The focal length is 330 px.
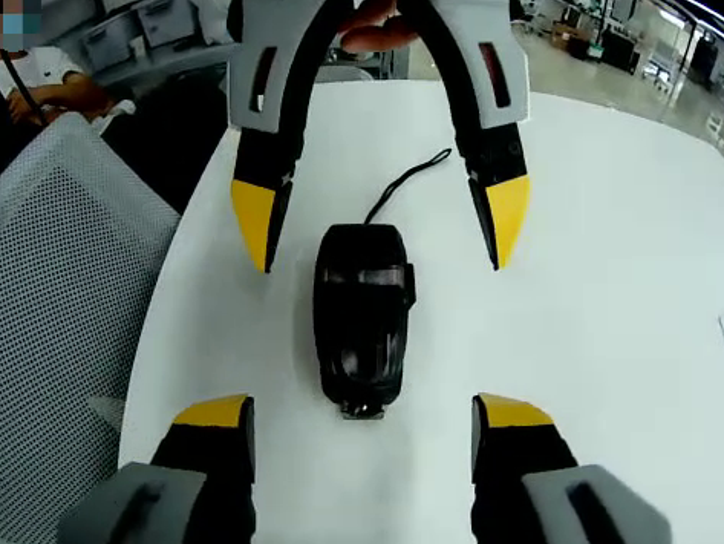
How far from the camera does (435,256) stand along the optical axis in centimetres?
24.7

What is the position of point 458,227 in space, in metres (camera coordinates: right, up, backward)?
(0.081, 0.037, -0.263)

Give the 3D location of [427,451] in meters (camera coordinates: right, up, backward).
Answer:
(0.038, -0.107, -0.169)

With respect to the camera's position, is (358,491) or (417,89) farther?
(417,89)

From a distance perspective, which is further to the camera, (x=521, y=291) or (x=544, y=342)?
(x=521, y=291)

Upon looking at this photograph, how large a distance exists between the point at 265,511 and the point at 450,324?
172 millimetres

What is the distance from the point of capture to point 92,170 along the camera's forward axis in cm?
19.8

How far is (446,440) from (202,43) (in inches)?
48.89

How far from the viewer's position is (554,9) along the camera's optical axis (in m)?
2.824

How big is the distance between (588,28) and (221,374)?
5153 mm

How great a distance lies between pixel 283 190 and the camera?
0.121m

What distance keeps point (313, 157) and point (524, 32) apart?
4.963 metres

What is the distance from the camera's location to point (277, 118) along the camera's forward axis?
10.2 centimetres

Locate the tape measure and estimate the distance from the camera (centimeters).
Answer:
[365, 311], 14.2 centimeters

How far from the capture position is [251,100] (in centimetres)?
10.1

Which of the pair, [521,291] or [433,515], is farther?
[521,291]

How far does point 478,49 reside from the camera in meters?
0.084

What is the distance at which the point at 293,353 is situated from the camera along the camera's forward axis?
0.675 feet
